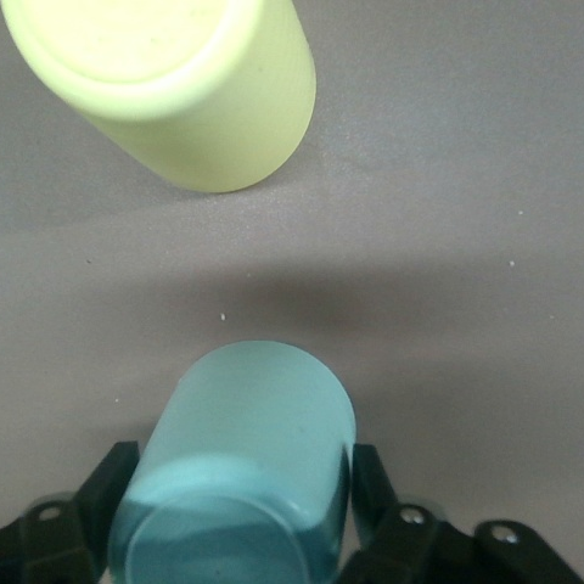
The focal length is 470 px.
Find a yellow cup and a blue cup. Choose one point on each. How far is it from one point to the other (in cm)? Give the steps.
Yellow cup: pixel (200, 85), depth ≈ 9.8 cm
Blue cup: pixel (235, 499), depth ≈ 10.6 cm
Offset across the image ≈ 9.0 cm
Depth offset = 10.6 - 9.8 = 0.8 cm
Distance = √(offset across the image² + depth offset²) = √(9.0² + 0.8²) = 9.0 cm
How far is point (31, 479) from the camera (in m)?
0.201
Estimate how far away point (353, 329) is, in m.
0.183
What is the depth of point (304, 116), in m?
0.163
